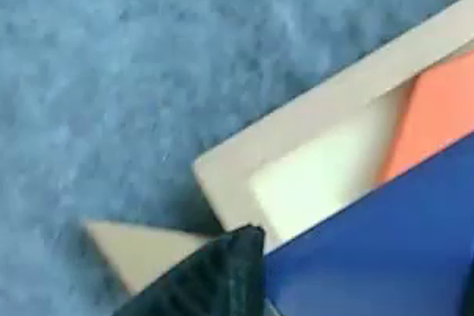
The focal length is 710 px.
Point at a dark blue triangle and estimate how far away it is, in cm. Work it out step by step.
Position in the image: (391, 288)
Edges: (271, 252), (465, 304)
Apparent span = √((465 − 271)² + (304 − 252)²) = 201 px
Physical span ≈ 3.2 cm
Distance = focal length × physical span ÷ apparent span = 710 × 3.2 ÷ 201 = 11.3 cm
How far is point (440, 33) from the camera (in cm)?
17.3
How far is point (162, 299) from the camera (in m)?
0.101
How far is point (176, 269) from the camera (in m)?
0.107
